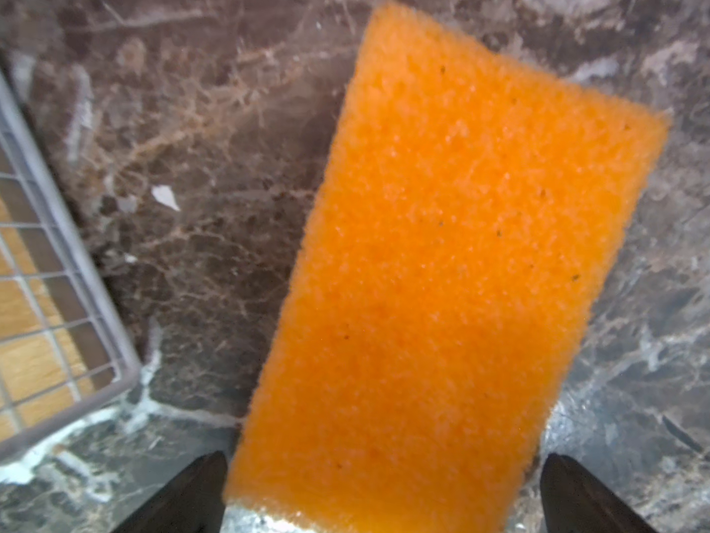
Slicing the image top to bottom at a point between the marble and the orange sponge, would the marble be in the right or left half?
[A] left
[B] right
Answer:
A
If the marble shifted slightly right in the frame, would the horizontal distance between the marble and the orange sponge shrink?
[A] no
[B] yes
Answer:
B
